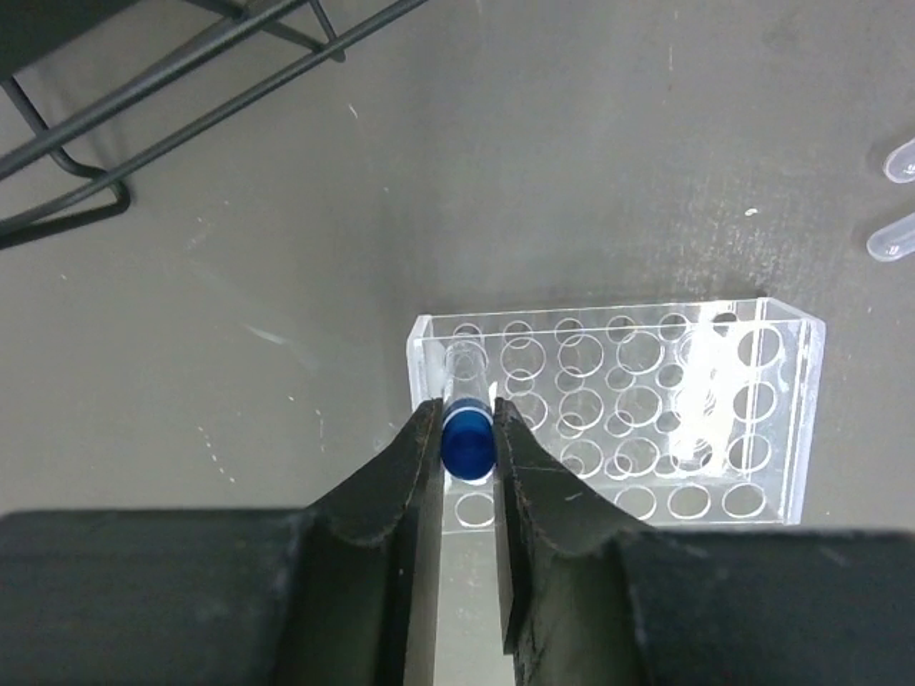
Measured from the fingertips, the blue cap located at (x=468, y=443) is 24 millimetres away.
